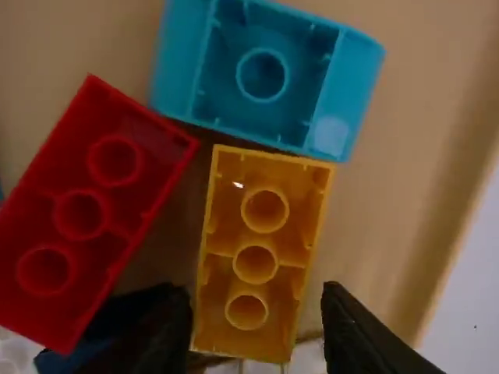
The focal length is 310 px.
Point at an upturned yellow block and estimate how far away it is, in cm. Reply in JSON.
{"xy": [256, 263], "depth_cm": 9.2}
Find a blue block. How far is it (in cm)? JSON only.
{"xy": [262, 75], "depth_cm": 8.2}
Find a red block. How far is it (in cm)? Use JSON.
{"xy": [80, 210], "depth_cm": 7.9}
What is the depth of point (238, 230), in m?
0.092
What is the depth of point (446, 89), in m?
0.098
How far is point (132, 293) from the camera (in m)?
0.108
